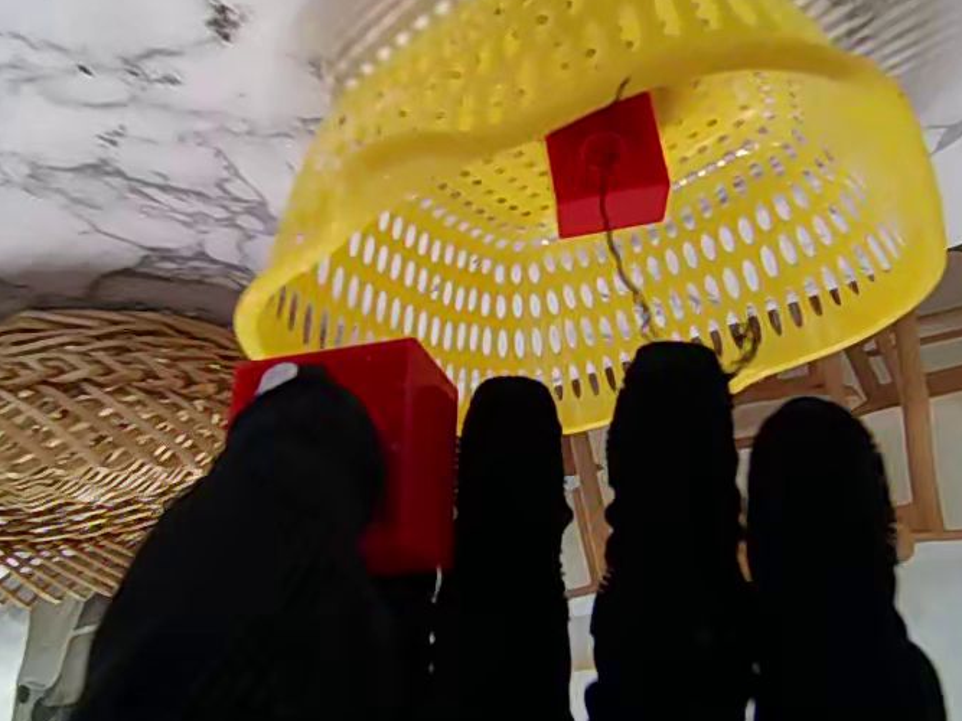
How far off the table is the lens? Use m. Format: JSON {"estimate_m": 0.160}
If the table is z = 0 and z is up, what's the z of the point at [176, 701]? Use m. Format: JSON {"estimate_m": 0.158}
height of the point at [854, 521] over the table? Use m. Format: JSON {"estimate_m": 0.143}
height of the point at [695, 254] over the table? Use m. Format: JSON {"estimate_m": 0.027}
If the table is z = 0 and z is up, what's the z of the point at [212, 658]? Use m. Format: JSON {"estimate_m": 0.155}
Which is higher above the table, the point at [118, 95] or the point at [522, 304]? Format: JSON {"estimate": "point at [522, 304]"}
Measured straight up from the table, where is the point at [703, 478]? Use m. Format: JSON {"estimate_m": 0.132}
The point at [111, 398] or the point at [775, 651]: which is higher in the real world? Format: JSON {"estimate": "point at [775, 651]"}
